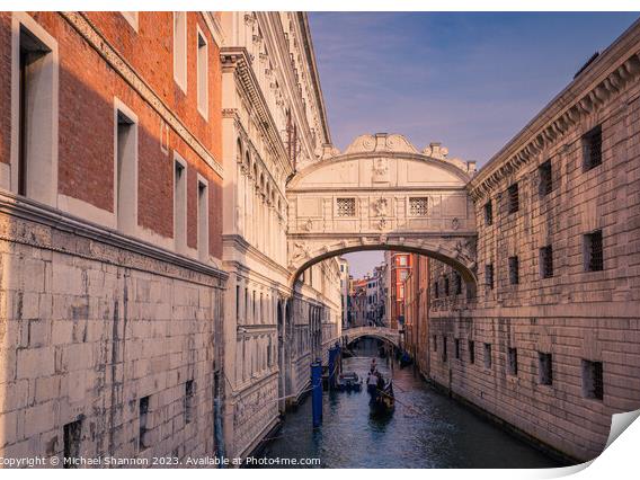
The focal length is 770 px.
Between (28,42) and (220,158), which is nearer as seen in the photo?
(28,42)

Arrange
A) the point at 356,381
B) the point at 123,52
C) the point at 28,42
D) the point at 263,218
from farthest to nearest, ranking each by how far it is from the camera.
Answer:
1. the point at 356,381
2. the point at 263,218
3. the point at 123,52
4. the point at 28,42

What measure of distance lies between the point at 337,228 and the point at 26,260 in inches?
705

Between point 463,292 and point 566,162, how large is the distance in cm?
1023

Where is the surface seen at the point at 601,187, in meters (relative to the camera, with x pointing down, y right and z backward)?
(-0.92, 4.94, -13.54)

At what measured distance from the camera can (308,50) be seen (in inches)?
1280

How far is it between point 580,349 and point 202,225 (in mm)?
7295

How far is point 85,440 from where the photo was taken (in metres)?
7.40

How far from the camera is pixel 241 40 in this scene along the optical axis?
50.4ft

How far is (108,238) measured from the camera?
783 cm

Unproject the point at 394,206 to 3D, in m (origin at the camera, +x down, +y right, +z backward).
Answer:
(-1.02, 2.30, -23.68)

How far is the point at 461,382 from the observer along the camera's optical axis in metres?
25.6

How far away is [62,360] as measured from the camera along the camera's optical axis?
6820 millimetres

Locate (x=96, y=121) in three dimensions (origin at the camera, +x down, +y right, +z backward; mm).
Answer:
(-1183, -2226, -7726)

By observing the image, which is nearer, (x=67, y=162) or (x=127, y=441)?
(x=67, y=162)

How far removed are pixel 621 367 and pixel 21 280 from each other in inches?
380

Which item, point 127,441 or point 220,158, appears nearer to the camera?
point 127,441

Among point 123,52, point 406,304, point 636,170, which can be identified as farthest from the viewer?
point 406,304

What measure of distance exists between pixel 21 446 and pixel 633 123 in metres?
10.0

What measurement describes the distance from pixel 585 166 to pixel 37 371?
11.2 meters

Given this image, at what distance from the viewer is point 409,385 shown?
111 ft

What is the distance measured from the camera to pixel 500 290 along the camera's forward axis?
20586 millimetres

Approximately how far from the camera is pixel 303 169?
77.9 feet
